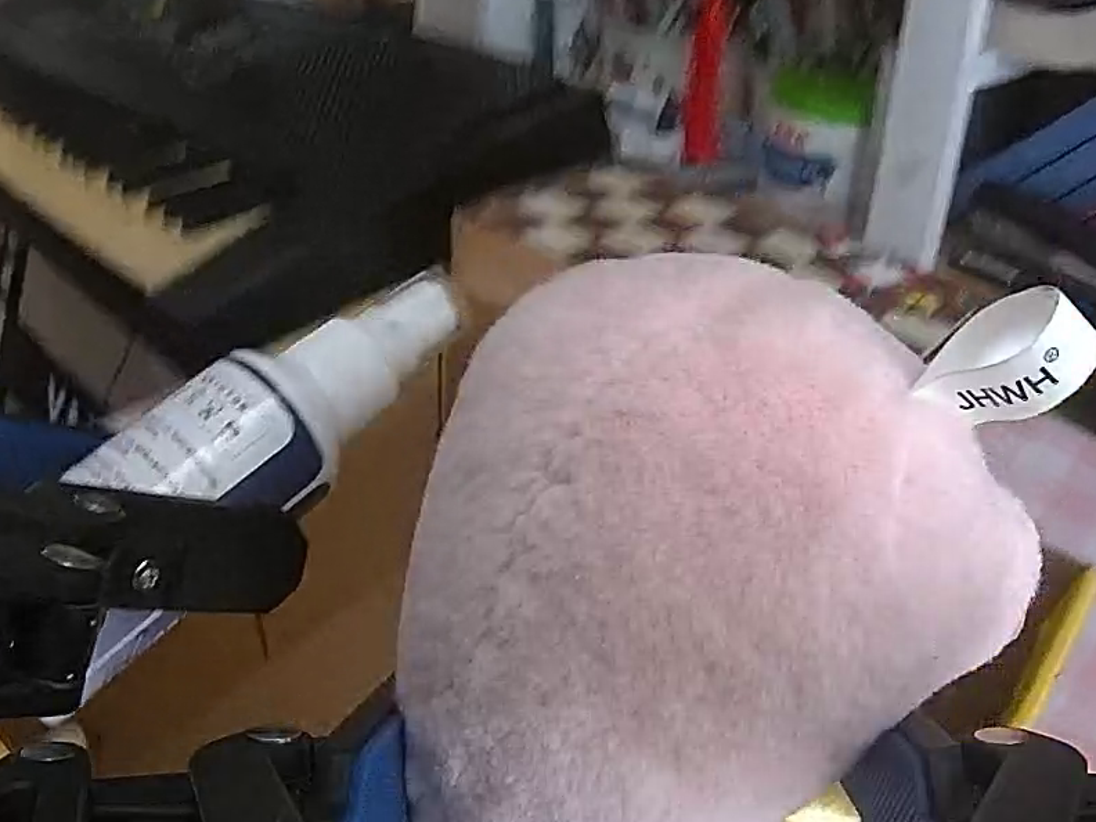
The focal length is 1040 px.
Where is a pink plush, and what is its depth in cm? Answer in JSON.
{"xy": [688, 604], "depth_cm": 9.9}
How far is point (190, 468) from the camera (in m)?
0.169
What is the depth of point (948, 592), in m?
0.103
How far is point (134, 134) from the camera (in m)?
0.701
